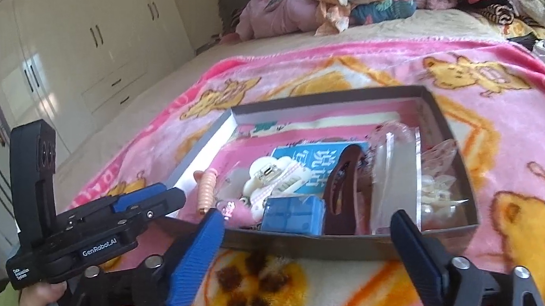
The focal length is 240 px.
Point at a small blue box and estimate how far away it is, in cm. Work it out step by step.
Location: (293, 215)
Edges: (263, 211), (324, 216)
Size in the image = √((324 - 263)² + (216 - 211)²) = 61 px
Actual size ≈ 4.5 cm
Distance from the camera = focal length × actual size / size in the image = 240 × 4.5 / 61 = 17.7 cm
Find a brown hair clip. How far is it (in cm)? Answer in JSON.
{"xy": [344, 190], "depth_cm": 18.8}
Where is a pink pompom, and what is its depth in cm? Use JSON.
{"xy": [236, 212], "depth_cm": 19.8}
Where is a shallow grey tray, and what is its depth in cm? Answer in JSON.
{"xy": [317, 251], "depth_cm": 16.4}
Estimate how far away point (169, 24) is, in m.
2.261
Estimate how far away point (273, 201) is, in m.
0.178
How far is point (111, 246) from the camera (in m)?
0.102
